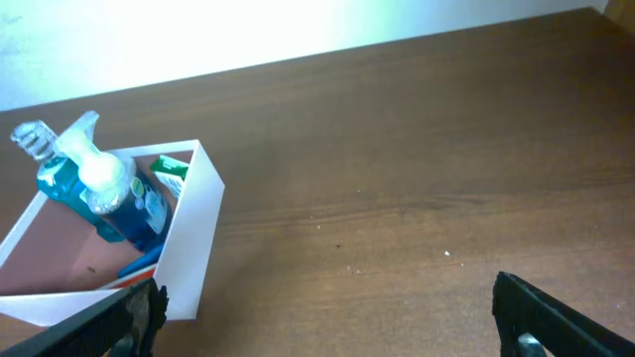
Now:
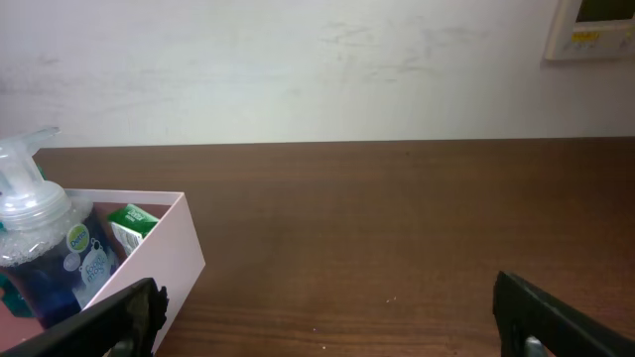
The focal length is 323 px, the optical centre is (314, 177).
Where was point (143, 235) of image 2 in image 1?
[182, 178]
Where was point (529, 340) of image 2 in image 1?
on the gripper
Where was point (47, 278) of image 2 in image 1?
[127, 216]
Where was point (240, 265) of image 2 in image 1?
[251, 182]
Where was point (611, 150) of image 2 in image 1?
[551, 29]
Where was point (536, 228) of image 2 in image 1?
[470, 118]
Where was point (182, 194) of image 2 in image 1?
[197, 141]
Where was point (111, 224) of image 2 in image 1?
[155, 173]
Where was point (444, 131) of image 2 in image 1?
[405, 30]
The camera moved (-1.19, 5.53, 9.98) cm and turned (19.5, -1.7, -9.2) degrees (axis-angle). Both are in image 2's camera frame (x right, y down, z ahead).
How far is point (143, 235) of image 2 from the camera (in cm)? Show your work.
Same point in image 1: (182, 178)
Lens distortion: small
Corrected for the turn = (182, 178) rotated by (-19.5, 1.7, 9.2) degrees = (179, 269)
Disparity in x = 179 - 143 = 36 px
Pixels from centre = 179 - 314 = -135 px
Depth = (focal length · move right - pixels from centre · move ahead) / disparity = (323 · (-1.19) - (-135) · 9.98) / 36 = (-384.37 - (-1347.3)) / 36 = 962.93 / 36 = 26.7 cm
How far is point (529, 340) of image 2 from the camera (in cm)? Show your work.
Same point in image 1: it moves with the camera, so can't triangulate
Depth ≈ 7.9 cm
